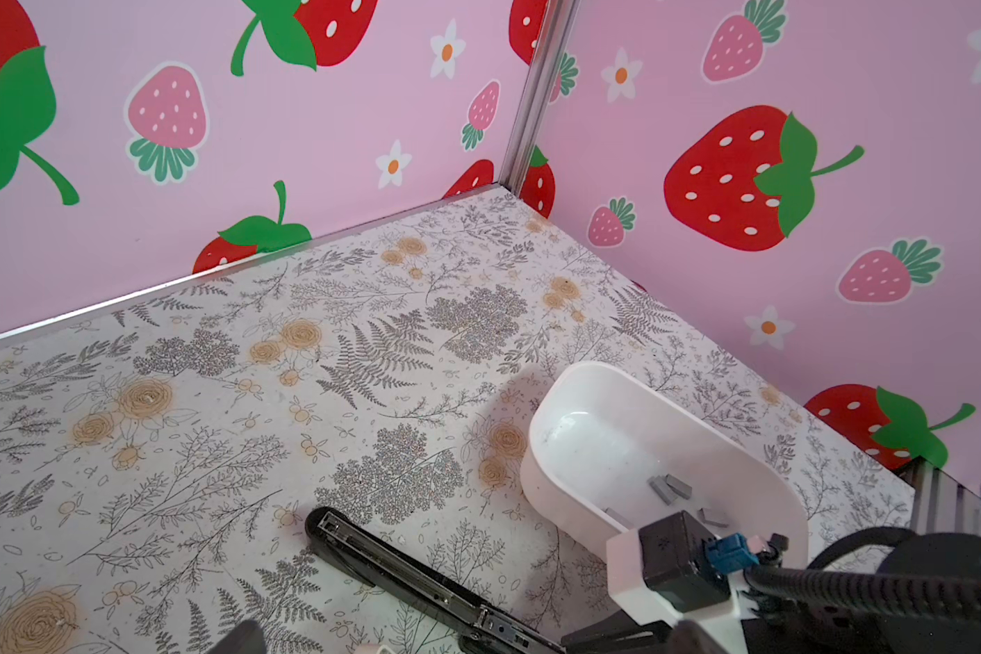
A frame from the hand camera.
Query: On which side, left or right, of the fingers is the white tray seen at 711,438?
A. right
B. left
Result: A
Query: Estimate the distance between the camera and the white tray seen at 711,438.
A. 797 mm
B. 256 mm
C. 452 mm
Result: C
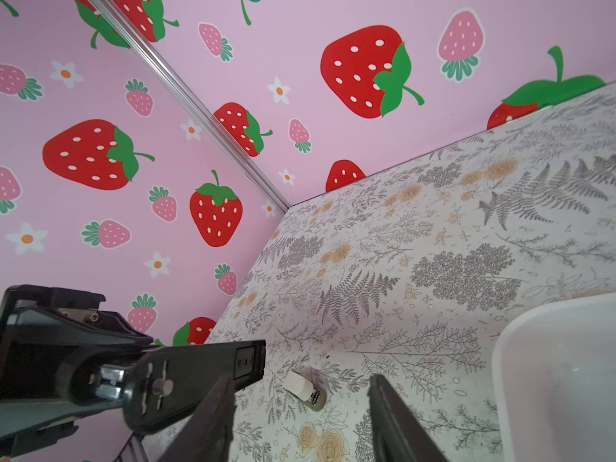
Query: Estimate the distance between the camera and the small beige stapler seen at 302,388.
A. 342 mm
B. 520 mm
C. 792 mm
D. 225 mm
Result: A
